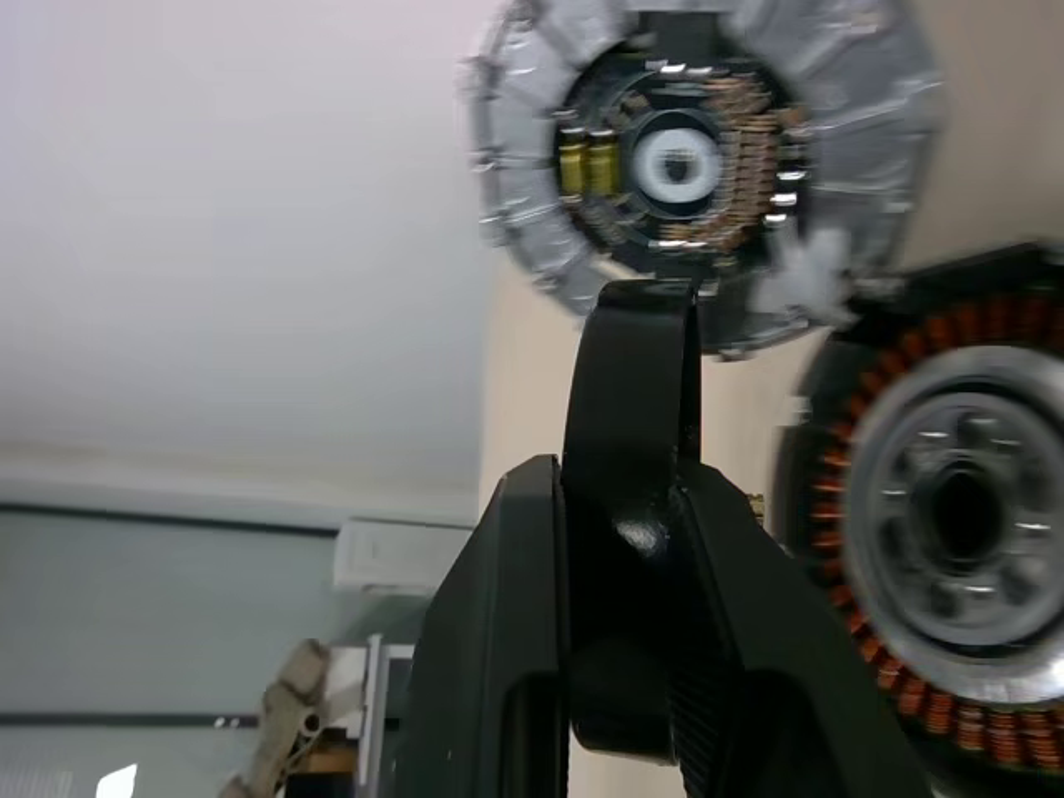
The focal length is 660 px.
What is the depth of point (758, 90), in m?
0.116
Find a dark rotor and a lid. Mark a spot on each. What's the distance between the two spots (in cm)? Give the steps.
Dark rotor: at (963, 516), depth: about 11.5 cm
Lid: at (699, 158), depth: about 12.8 cm
Difference across the image: about 8.1 cm
Depth difference = 12.8 - 11.5 = 1.3 cm
Straight-line distance = sqrt(difference across the image^2 + depth difference^2) = sqrt(8.1^2 + 1.3^2) = 8.2 cm
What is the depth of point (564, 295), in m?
0.151
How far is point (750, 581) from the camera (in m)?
0.066
